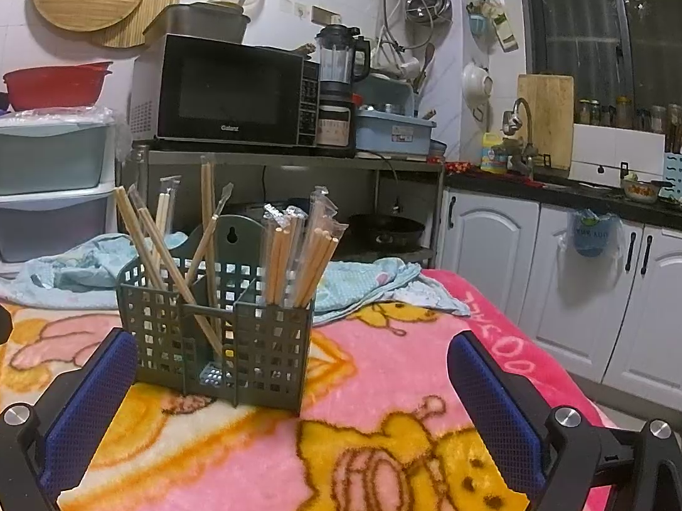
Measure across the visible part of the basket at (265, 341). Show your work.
Real size ≈ 17.4 cm
Opposite edges: (202, 395), (226, 215)
Apparent size = √((226 − 202)² + (395 − 215)²) = 182 px
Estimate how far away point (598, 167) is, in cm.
134.8
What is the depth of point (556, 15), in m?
1.53
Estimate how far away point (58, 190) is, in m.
0.75
